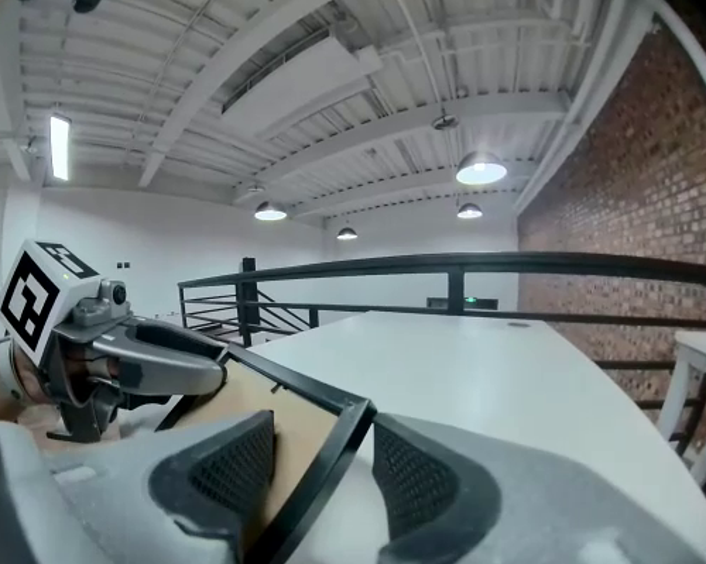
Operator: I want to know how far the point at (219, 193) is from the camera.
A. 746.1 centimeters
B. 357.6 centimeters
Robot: B
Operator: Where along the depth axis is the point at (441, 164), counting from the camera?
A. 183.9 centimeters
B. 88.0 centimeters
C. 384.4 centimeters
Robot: C
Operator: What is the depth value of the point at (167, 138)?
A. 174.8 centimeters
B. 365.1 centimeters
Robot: A
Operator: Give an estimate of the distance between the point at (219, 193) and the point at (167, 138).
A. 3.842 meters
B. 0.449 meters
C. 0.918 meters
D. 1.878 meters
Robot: D
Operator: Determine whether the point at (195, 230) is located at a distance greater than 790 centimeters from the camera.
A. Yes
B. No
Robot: B
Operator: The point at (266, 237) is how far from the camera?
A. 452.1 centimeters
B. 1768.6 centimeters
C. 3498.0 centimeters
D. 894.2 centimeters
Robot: A
